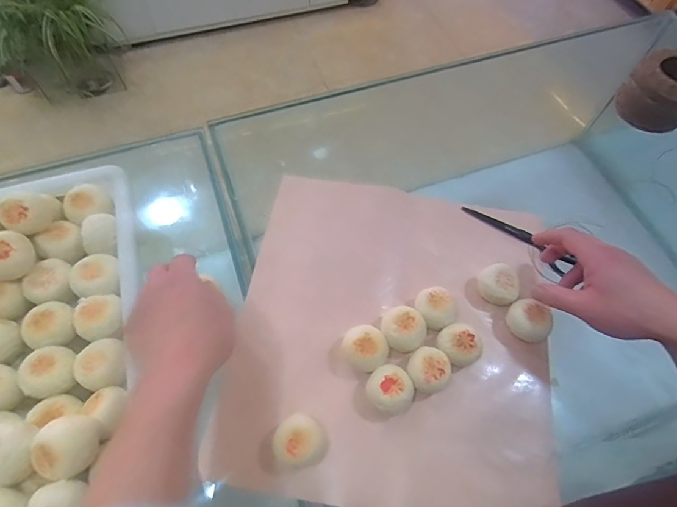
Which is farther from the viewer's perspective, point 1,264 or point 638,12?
point 638,12

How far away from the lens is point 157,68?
2116mm

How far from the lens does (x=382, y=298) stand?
50.2 cm

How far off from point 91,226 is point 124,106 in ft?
6.461

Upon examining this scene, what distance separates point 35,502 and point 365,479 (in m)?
0.276

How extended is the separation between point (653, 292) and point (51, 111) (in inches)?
91.55

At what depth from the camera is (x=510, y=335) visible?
48.1 cm

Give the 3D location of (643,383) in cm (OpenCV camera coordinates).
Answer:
(54.2, 23.1, 73.6)

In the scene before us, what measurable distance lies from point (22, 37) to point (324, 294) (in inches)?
77.03

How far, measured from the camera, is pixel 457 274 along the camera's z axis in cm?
52.3

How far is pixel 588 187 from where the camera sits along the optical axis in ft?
3.233

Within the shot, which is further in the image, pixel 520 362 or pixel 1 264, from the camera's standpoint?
pixel 520 362

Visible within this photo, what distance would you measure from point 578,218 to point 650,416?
18.10 inches

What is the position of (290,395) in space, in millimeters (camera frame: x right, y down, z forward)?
(-53, 154, 451)

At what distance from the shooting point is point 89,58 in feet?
6.008

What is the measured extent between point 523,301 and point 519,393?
10.3cm

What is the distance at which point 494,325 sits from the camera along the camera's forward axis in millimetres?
490

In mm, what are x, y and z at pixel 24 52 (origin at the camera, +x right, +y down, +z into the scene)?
(-1305, -838, 1724)

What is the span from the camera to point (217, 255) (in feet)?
1.742

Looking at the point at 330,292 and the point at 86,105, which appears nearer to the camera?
the point at 330,292

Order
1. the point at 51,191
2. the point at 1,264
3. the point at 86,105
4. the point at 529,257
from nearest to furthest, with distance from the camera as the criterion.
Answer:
the point at 1,264, the point at 51,191, the point at 529,257, the point at 86,105

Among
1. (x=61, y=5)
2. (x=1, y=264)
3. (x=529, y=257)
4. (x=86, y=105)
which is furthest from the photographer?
(x=86, y=105)
